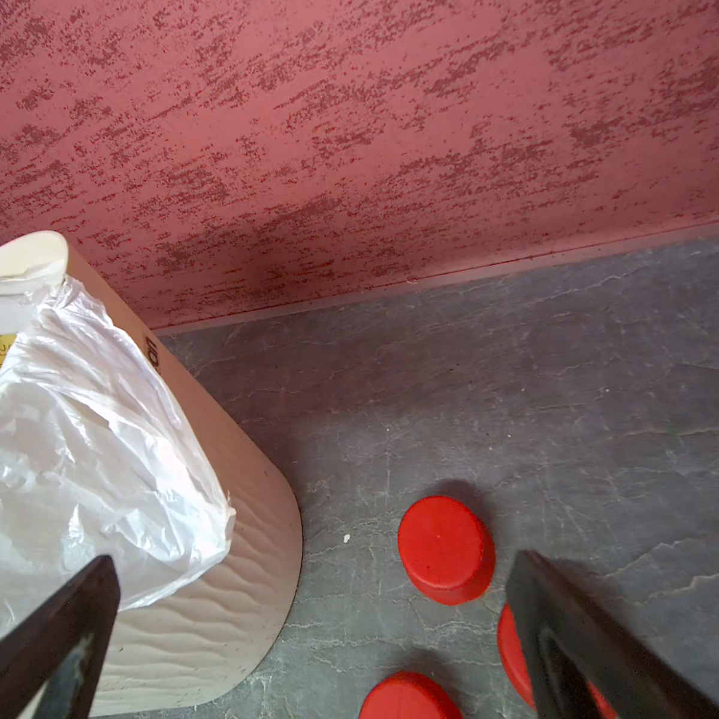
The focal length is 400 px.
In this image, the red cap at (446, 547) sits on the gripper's right.
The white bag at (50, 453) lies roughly 122 millimeters from the fingertips.
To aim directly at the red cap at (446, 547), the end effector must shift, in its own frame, down.
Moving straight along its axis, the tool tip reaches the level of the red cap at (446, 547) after 146 millimeters.
